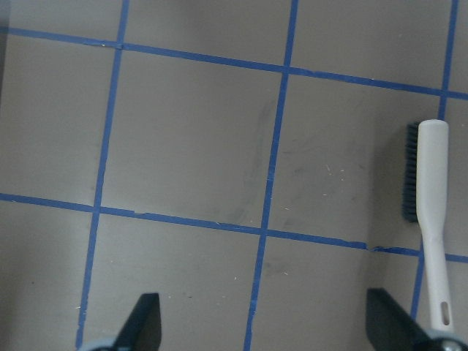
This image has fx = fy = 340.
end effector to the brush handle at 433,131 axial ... 29.2 cm.
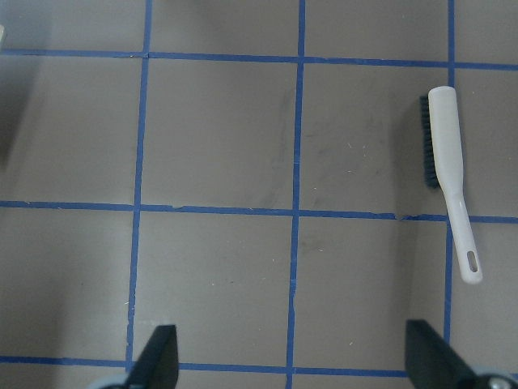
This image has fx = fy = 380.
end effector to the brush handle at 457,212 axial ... 35.0 cm.
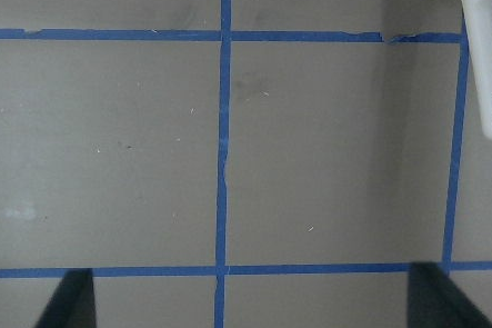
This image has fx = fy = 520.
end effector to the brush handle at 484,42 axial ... 28.4 cm.
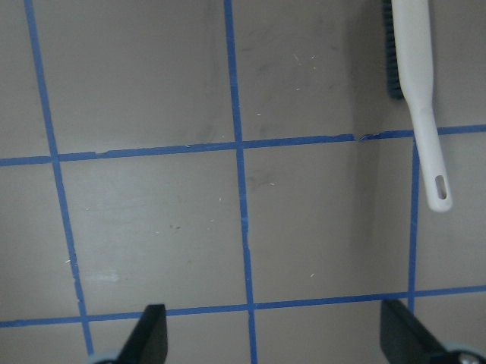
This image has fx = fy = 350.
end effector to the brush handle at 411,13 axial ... 25.1 cm.
